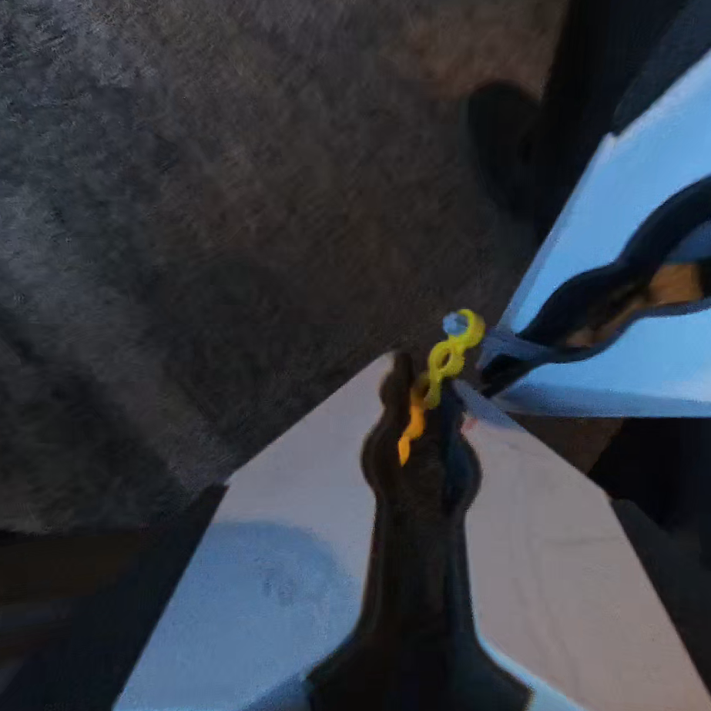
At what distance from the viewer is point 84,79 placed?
73.5cm

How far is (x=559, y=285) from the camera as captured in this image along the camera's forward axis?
133 mm

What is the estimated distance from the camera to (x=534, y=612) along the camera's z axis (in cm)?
7.0

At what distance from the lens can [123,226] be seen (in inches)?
27.97

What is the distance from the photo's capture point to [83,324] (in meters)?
0.691

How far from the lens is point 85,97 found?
28.82 inches

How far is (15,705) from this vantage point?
66 millimetres

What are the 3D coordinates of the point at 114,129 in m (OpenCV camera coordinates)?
(-0.245, -0.228, 0.728)

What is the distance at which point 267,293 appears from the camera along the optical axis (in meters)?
0.706

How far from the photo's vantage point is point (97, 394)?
68.0 centimetres
